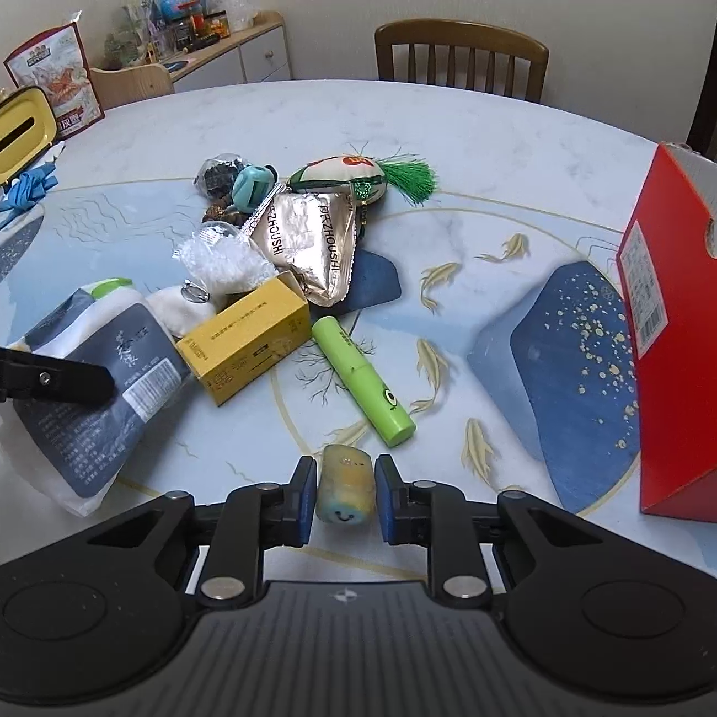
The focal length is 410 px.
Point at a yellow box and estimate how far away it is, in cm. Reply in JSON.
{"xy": [250, 345], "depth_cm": 20.9}
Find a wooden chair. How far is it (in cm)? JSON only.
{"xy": [461, 35], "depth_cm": 76.5}
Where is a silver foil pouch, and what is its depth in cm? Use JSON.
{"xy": [308, 249], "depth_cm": 24.8}
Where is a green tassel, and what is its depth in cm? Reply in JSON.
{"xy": [349, 174], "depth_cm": 26.5}
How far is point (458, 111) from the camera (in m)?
0.425
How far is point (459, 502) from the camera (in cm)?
8.7
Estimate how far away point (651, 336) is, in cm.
19.7
